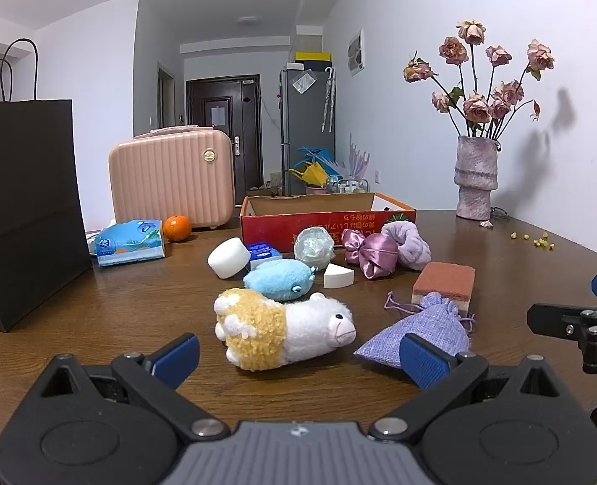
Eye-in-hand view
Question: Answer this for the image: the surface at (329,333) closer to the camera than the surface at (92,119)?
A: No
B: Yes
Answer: B: Yes

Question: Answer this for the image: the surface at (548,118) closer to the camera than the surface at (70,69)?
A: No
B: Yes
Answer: B: Yes

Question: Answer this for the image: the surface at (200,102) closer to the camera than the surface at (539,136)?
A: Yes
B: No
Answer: B: No

